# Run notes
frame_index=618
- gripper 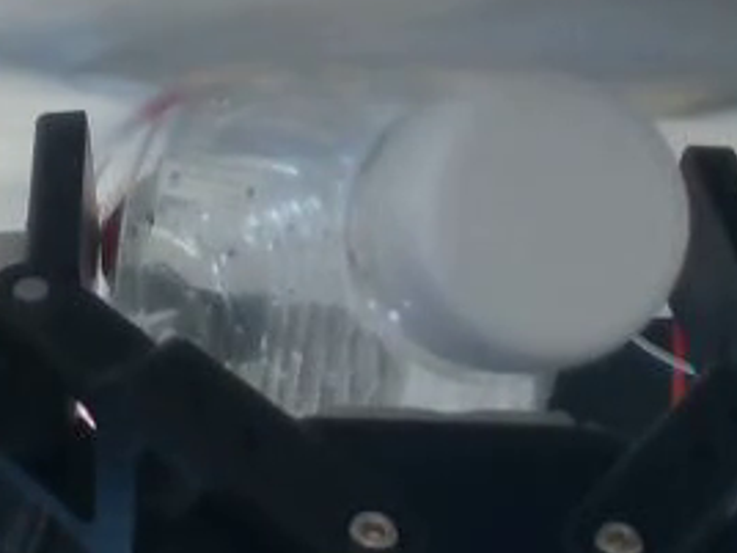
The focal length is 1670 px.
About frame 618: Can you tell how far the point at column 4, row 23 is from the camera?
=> 20.9cm
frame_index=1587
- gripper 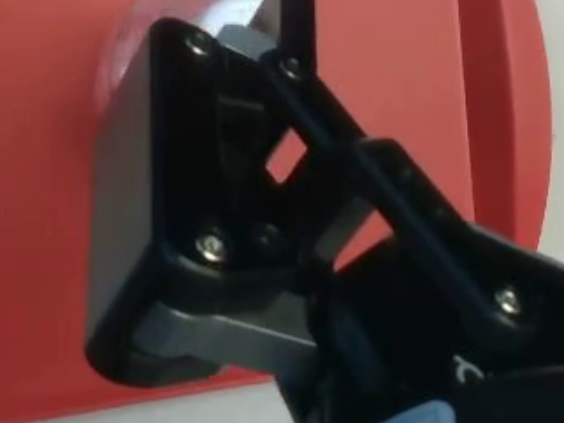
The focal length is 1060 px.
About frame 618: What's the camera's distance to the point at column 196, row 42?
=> 21.9cm
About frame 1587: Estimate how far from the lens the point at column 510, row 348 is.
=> 14.7cm
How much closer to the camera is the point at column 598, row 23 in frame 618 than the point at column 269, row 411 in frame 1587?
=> 35.1cm
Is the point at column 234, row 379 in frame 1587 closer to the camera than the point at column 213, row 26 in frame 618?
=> nope
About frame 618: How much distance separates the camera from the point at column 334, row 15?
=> 20.3cm
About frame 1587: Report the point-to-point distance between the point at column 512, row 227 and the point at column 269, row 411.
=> 16.0cm
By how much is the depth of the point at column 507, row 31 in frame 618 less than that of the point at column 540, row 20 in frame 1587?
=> 36.2cm
